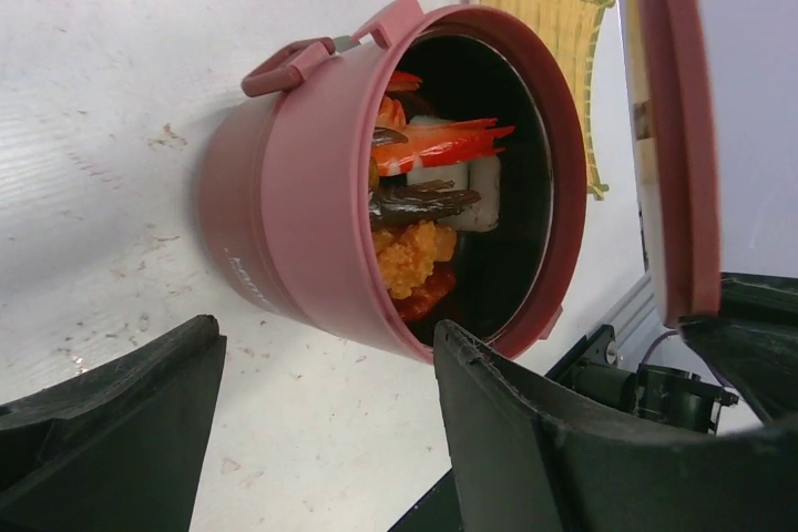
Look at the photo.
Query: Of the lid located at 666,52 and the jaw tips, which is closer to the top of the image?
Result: the lid located at 666,52
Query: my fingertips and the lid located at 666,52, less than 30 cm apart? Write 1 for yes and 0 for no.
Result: 1
